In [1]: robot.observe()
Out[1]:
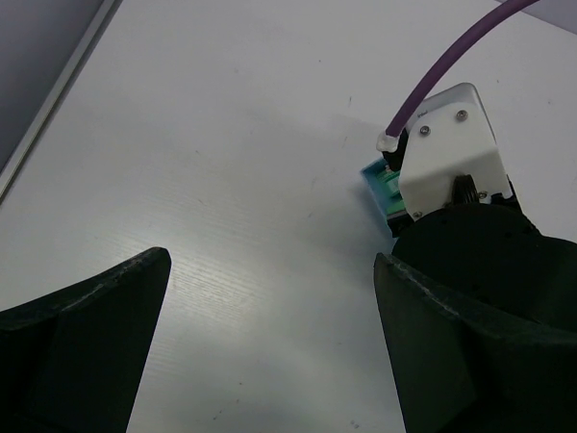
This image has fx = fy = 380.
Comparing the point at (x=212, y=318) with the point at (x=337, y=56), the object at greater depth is the point at (x=337, y=56).
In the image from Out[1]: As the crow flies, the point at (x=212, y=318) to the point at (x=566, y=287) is 29 centimeters.
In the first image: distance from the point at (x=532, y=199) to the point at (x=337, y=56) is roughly 31 centimeters
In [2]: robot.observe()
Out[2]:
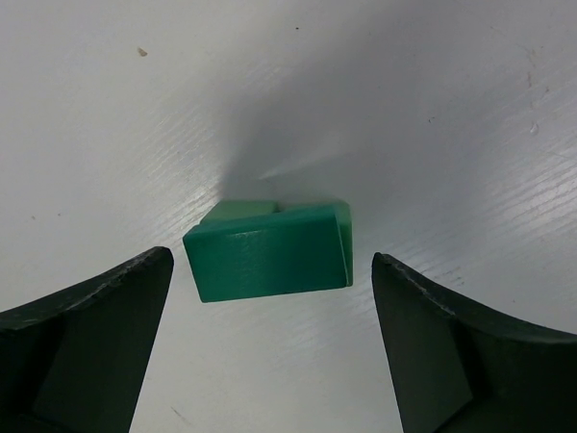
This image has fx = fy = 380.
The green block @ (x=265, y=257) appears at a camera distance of 14 centimeters.
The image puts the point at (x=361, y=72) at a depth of 16 centimeters.
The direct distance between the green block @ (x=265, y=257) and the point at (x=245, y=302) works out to 7 centimeters.
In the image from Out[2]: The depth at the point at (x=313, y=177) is 18 centimeters.
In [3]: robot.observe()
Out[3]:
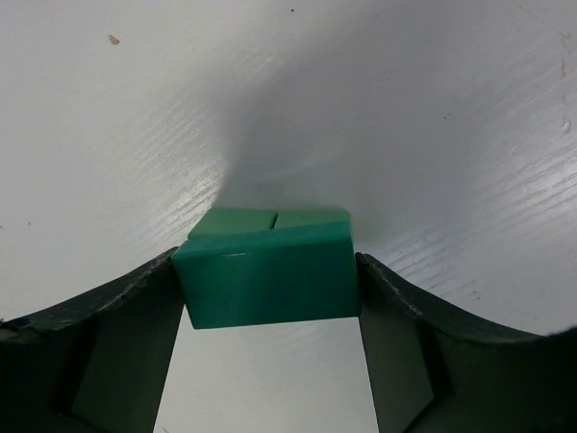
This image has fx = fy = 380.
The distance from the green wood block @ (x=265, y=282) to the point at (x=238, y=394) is 11 centimeters.
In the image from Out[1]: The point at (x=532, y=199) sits 47 centimeters from the camera.
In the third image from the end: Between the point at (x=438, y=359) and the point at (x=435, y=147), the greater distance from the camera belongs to the point at (x=435, y=147).
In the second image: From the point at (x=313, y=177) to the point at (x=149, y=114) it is 8 centimeters.
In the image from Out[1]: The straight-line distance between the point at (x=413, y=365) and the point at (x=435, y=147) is 15 centimeters.
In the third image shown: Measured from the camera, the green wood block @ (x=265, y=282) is 12 centimeters away.
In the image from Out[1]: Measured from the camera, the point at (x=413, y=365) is 10 centimeters away.
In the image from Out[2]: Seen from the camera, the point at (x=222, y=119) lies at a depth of 17 centimeters.
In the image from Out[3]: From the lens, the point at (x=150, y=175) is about 16 centimeters away.
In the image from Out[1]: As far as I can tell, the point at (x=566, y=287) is 14 centimeters from the camera.
